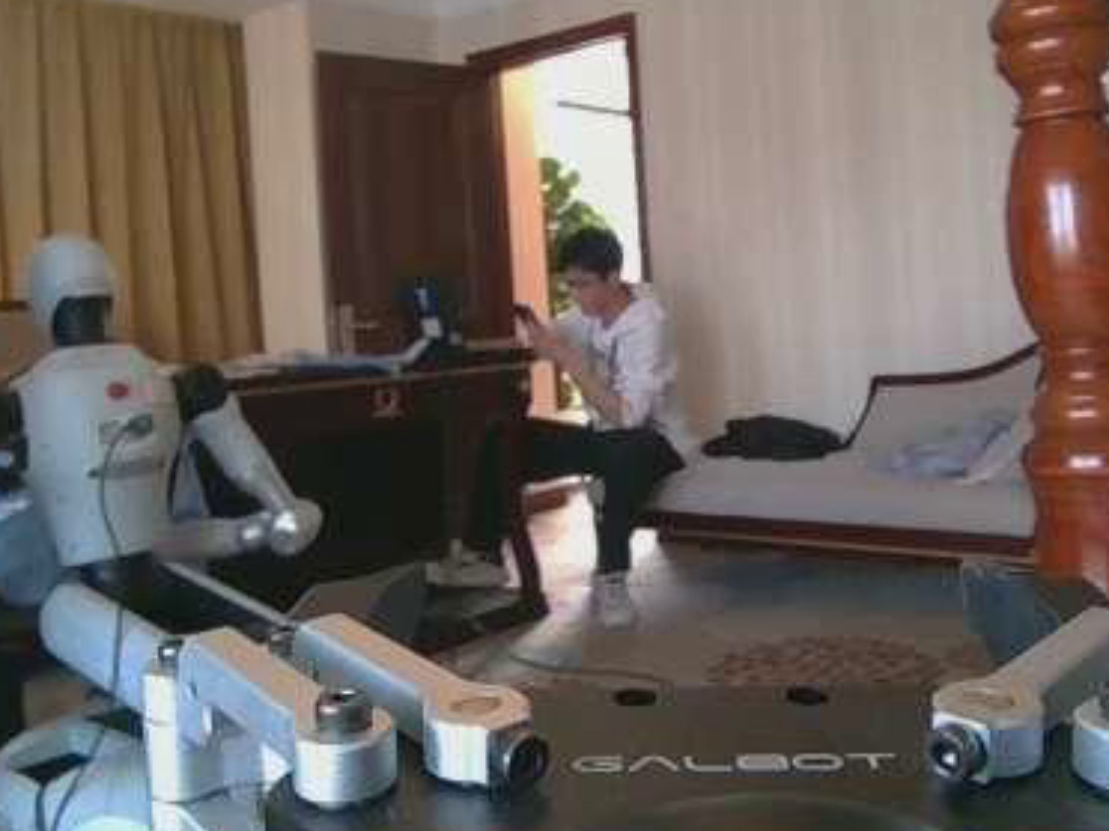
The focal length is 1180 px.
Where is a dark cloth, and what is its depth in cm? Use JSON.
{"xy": [758, 436], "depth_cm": 413.9}
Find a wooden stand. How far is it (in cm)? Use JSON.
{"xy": [1101, 457], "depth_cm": 68.0}
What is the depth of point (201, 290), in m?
5.049
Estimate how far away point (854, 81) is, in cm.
409.8
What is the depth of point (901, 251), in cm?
400.7
